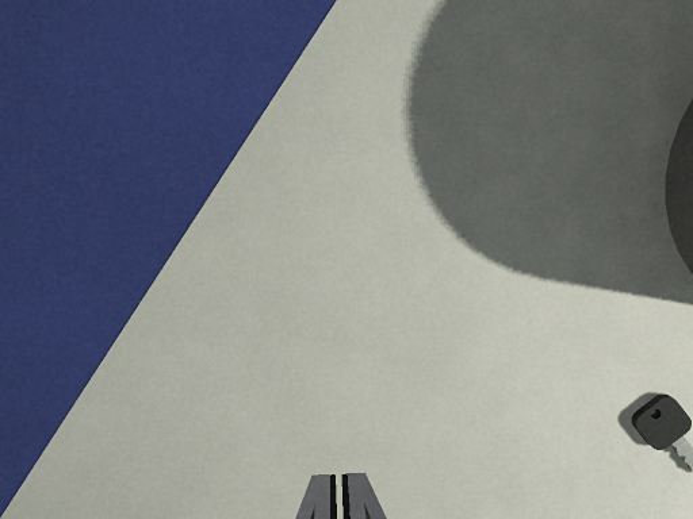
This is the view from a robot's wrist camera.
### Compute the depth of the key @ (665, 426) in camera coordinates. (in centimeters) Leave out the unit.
18.4

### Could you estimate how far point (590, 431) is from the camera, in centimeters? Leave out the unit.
18.7

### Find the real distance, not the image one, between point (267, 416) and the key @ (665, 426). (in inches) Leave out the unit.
6.0

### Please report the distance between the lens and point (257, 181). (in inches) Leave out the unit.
6.6

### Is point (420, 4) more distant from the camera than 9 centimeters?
yes

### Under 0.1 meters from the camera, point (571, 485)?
no

